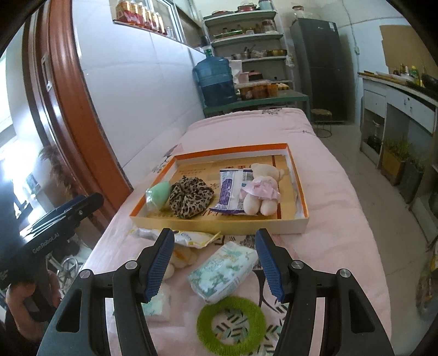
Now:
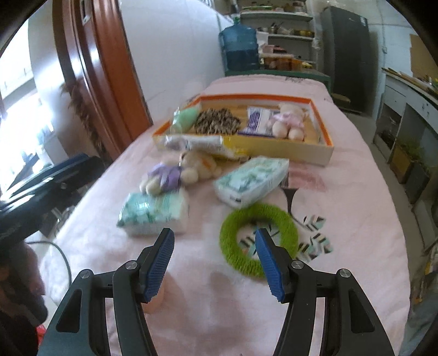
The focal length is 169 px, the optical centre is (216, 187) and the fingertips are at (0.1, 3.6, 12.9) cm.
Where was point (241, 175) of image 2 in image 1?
[210, 274]
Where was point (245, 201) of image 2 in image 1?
[214, 301]
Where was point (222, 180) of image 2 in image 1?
[193, 277]
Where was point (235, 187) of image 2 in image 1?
[203, 289]
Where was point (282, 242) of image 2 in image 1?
[249, 334]
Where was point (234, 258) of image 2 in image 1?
[209, 344]
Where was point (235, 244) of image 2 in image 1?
[210, 333]
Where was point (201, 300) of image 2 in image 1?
out of view
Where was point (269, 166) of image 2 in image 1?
[236, 262]
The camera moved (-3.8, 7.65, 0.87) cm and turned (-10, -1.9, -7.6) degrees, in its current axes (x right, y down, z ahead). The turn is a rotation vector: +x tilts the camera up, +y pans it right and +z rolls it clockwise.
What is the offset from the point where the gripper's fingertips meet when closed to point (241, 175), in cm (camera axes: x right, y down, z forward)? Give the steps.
In image 1: (210, 274)
Lens distortion: too large to triangulate
Depth by eye ≈ 17.5 cm
Right of the camera = (x - centre x) · depth / focal length = (241 - 216) · 17.5 / 169 = 2.6 cm
Down from the camera = (y - centre y) · depth / focal length = (175 - 187) · 17.5 / 169 = -1.2 cm
From the fingertips = (right, down, depth) - fingertips = (2.6, -1.2, 17.5) - (0.1, 3.6, 12.9) = (2.5, -4.8, 4.6) cm
Would the fingertips close on that exact spot? no
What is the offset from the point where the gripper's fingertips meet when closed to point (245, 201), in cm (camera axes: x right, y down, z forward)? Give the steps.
In image 1: (214, 301)
Lens distortion: too large to triangulate
Depth by eye ≈ 15.5 cm
Right of the camera = (x - centre x) · depth / focal length = (245 - 216) · 15.5 / 169 = 2.7 cm
Down from the camera = (y - centre y) · depth / focal length = (201 - 187) · 15.5 / 169 = 1.3 cm
From the fingertips = (right, down, depth) - fingertips = (2.7, 1.3, 15.5) - (0.1, 3.6, 12.9) = (2.6, -2.3, 2.6) cm
Would the fingertips close on that exact spot? no
